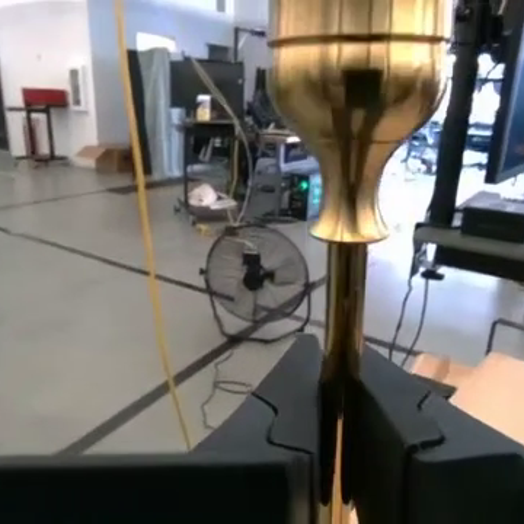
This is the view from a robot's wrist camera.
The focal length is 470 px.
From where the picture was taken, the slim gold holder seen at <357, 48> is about 6.8 cm away.
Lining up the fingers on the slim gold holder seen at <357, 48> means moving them 0.2 cm right and 6.2 cm up.
